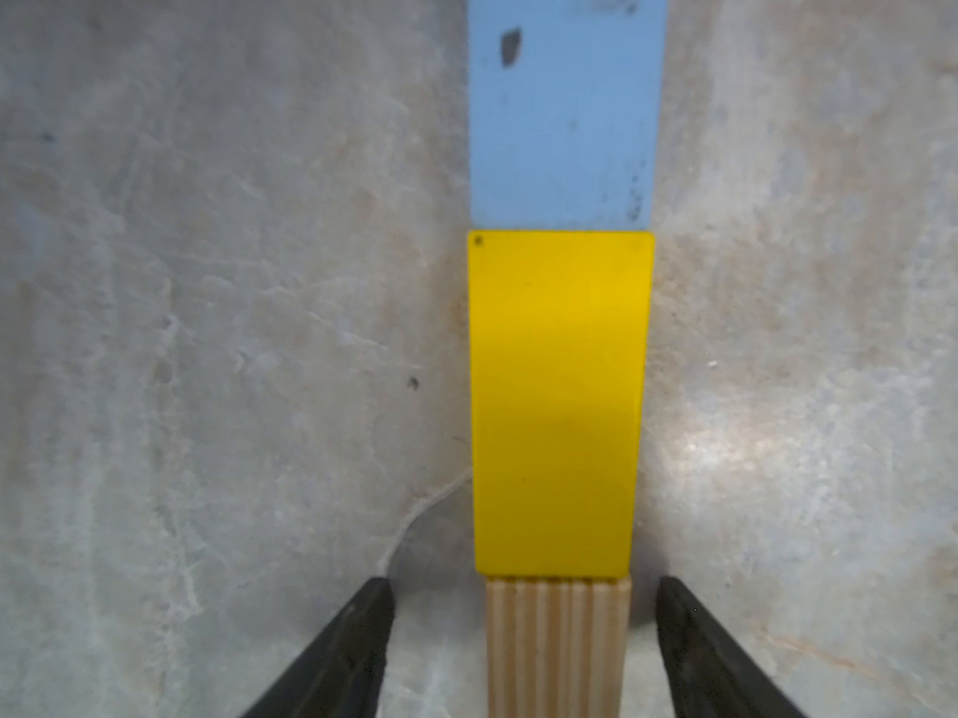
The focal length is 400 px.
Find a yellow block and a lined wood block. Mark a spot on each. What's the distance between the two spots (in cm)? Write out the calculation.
Yellow block: at (559, 288), depth ~ 6.5 cm
Lined wood block: at (555, 624), depth ~ 8.1 cm
Offset across the image ~ 6.0 cm
Depth offset = 8.1 - 6.5 = 1.6 cm
Total distance = sqrt(offset across the image**2 + depth offset**2) = sqrt(6.0**2 + 1.6**2) = 6.2 cm
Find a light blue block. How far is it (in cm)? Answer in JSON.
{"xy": [563, 110], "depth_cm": 6.0}
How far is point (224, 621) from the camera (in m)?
0.101
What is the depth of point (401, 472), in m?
0.090
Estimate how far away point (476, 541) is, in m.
0.077
